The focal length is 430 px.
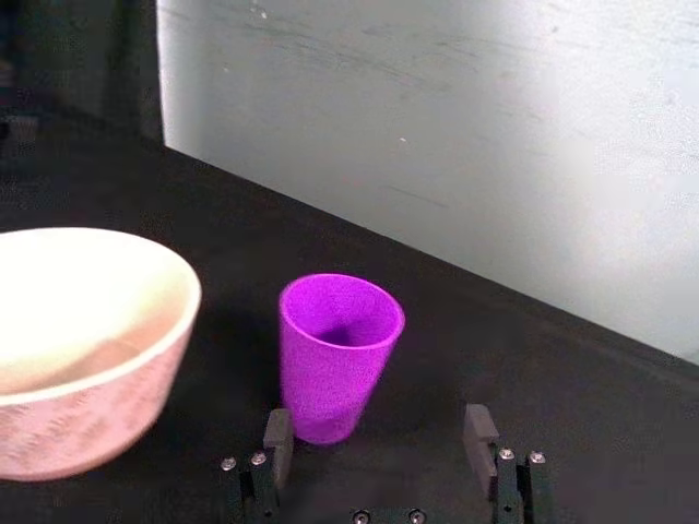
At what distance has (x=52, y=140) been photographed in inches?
21.89

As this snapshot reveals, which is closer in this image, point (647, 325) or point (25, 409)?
point (25, 409)

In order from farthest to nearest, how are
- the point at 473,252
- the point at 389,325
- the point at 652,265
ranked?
the point at 473,252
the point at 652,265
the point at 389,325

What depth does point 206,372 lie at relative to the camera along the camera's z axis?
11.00 inches

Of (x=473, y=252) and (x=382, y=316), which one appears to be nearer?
(x=382, y=316)

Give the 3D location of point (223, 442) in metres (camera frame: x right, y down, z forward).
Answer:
(-0.069, 0.100, 0.236)

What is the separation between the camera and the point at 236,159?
93.9cm

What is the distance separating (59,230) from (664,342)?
806mm

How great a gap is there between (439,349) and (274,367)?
0.13 meters

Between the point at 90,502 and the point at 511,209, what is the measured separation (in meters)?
0.67

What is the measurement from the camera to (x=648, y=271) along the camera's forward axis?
2.116 feet

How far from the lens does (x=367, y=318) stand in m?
0.25

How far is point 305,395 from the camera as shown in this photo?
223 millimetres

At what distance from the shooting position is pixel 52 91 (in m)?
0.82

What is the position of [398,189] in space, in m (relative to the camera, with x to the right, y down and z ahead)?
(0.091, -0.134, 0.786)

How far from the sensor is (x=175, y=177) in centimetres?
52.4

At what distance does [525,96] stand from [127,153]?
567mm

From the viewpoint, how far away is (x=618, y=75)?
0.57 m

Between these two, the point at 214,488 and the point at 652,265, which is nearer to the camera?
the point at 214,488

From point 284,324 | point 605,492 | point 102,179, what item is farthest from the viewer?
point 102,179

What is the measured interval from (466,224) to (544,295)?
0.589ft

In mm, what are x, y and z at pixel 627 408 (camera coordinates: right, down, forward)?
(211, 111, 322)

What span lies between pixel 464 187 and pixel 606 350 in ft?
1.33
